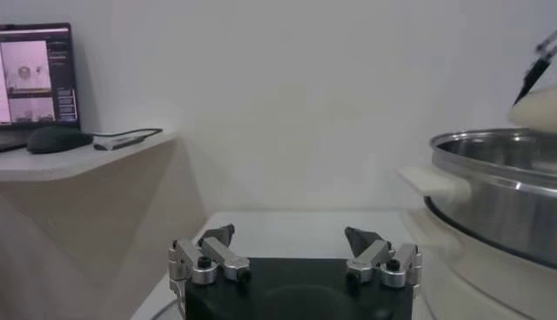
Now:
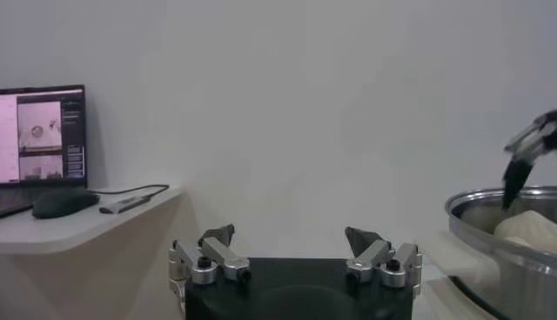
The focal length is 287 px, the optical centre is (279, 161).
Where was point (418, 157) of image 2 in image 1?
[409, 106]
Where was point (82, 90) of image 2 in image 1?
[68, 28]
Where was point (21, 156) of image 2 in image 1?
[10, 97]
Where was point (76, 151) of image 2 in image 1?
[66, 94]
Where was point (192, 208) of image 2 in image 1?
[187, 153]
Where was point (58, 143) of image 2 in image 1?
[47, 86]
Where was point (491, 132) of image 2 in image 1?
[483, 81]
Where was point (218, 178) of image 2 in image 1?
[212, 124]
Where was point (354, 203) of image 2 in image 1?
[345, 149]
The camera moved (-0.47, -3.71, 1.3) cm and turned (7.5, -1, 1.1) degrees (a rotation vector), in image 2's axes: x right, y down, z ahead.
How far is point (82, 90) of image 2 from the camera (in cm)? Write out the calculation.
Same point in image 1: (68, 28)
Lens distortion: small
Corrected for the turn = (68, 28) rotated by (-7.5, 1, -1.1) degrees = (83, 76)
Disparity in y = 76 - 90 = -14 px
Pixels from centre = 76 - 161 = -85 px
Depth = (focal length · move down - pixels from centre · move ahead) / disparity = (287 · (-3.71) - (-85) · 1.3) / (-14) = (-1064.77 - (-110.5)) / (-14) = -954.27 / (-14) = 68.2 cm
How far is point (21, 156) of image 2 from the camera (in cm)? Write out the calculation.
Same point in image 1: (10, 97)
Lens distortion: small
Corrected for the turn = (10, 97) rotated by (-7.5, 1, -1.1) degrees = (23, 141)
Disparity in y = 141 - 156 = -15 px
Pixels from centre = 141 - 161 = -20 px
Depth = (focal length · move down - pixels from centre · move ahead) / disparity = (287 · (-3.71) - (-20) · 1.3) / (-15) = (-1064.77 - (-26)) / (-15) = -1038.77 / (-15) = 69.3 cm
